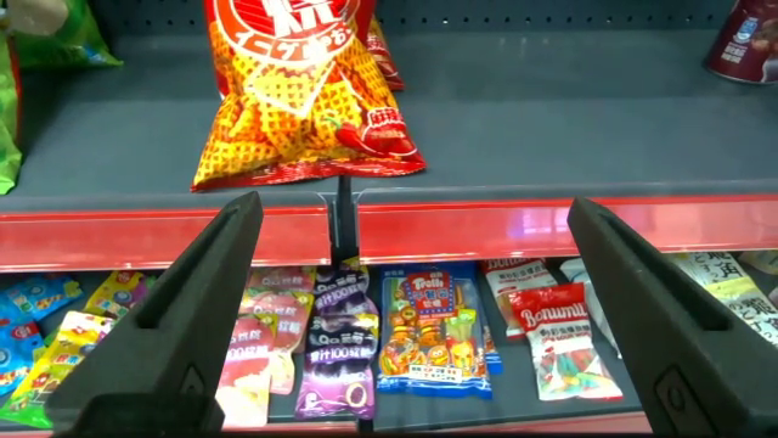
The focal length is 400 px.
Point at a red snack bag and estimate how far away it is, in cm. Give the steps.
Location: (550, 308)
Opposite edges: (547, 287), (581, 397)
Size in the image = √((581 − 547)² + (397 − 287)²) = 115 px
Real size ≈ 17.1 cm
Distance from the camera = focal length × real size ÷ size in the image = 400 × 17.1 ÷ 115 = 59.5 cm
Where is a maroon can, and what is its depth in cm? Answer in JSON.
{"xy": [742, 60], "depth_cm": 37.6}
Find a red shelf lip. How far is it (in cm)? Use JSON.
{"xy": [426, 231], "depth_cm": 26.3}
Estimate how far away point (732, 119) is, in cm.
34.1
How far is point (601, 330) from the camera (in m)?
0.638
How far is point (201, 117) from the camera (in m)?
0.331
